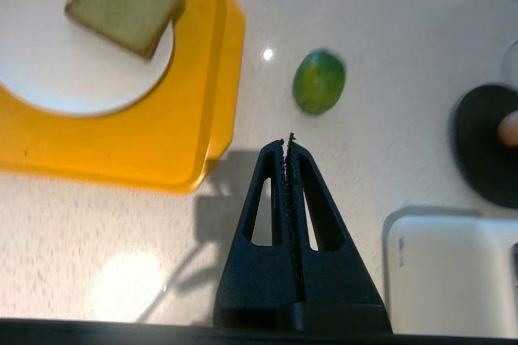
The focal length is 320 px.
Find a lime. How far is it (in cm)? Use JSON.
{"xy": [319, 82], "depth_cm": 37.2}
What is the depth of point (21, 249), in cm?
32.1
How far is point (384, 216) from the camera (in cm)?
41.1
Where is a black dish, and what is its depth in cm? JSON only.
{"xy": [489, 158], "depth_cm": 45.5}
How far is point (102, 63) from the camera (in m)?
0.355
